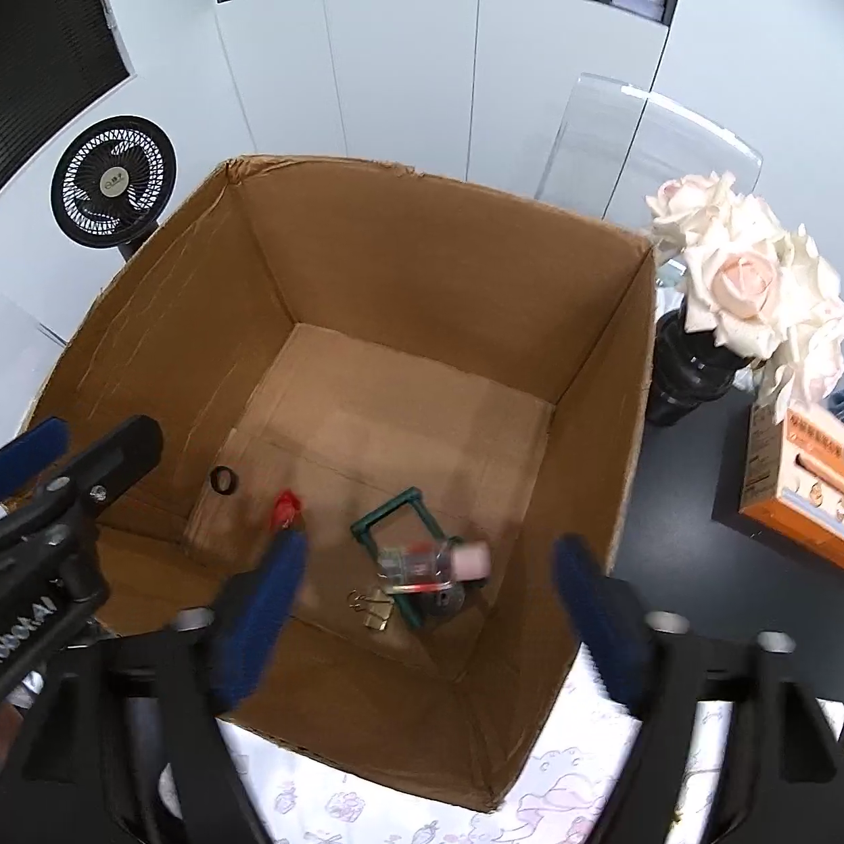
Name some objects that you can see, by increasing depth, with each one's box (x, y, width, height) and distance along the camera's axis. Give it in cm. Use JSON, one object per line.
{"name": "black vase", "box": [646, 303, 105, 123], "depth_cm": 30.5}
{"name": "gold binder clip", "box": [348, 586, 46, 46], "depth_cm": 31.1}
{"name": "red plastic object", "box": [269, 490, 33, 42], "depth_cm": 33.4}
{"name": "cardboard box", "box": [34, 157, 620, 653], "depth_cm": 40.6}
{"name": "clear plastic chair", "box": [536, 73, 226, 156], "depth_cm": 77.0}

